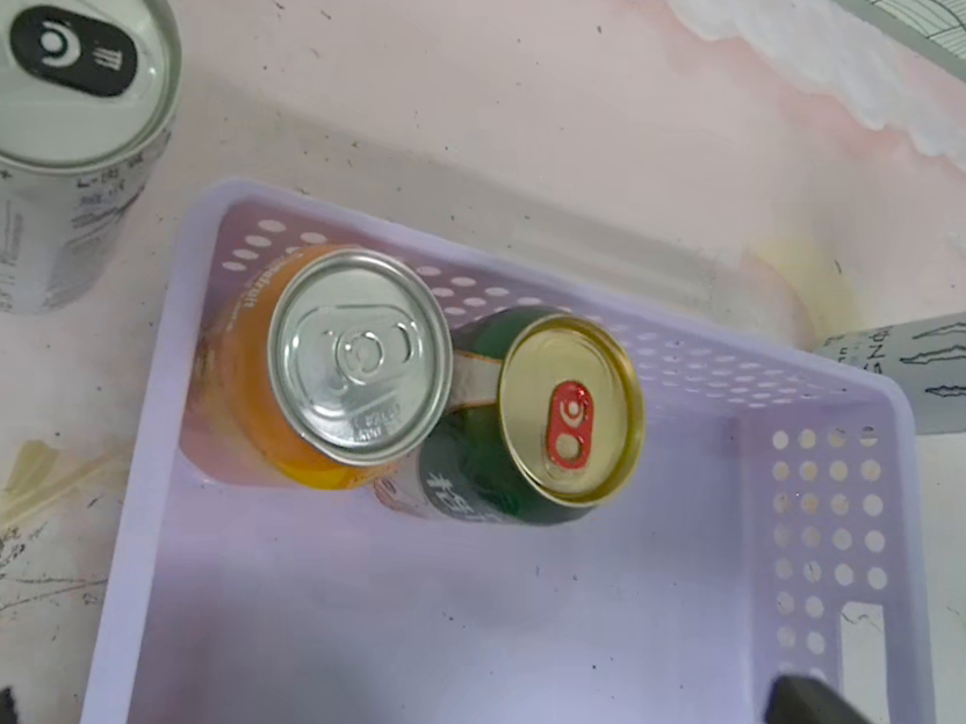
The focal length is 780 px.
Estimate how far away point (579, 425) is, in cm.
23.9
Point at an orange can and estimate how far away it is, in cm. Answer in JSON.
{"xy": [324, 359], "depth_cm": 20.6}
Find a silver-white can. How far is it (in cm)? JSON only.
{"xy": [37, 64], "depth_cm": 16.0}
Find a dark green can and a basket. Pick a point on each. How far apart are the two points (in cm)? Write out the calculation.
Dark green can: pixel (533, 446), depth ≈ 23.2 cm
Basket: pixel (556, 664), depth ≈ 34.7 cm
Difference across the image ≈ 11.7 cm
Depth difference = 34.7 − 23.2 = 11.5 cm
Straight-line distance = √(difference across the image² + depth difference²) = √(11.7² + 11.5²) = 16.4 cm
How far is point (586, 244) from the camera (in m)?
0.409
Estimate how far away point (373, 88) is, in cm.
37.0
